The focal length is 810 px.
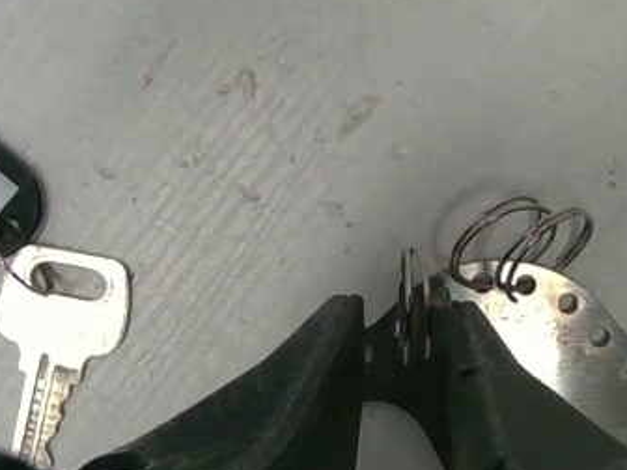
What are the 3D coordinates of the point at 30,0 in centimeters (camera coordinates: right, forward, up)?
(-5.5, 16.8, 4.6)

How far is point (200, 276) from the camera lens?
6.57 inches

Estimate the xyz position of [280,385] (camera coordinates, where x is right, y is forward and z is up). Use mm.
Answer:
(-4, 101, -18)

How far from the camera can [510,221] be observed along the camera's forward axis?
0.163 meters

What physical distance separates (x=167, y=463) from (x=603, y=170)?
4.63 inches

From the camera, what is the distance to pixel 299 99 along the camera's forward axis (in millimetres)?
165

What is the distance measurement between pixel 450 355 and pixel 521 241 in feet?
0.165

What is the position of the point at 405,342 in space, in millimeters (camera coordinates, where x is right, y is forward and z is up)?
(19, 164, -22)

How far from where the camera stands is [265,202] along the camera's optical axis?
0.166 metres

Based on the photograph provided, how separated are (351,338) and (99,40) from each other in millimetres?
84

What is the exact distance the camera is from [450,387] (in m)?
0.116

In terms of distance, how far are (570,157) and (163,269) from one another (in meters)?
0.086

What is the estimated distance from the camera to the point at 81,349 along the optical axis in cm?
16.8

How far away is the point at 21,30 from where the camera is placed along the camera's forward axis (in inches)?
6.61

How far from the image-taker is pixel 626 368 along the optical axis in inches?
6.39

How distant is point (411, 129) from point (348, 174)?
1.6 cm

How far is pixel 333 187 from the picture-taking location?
16.5 centimetres

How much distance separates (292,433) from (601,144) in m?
0.106
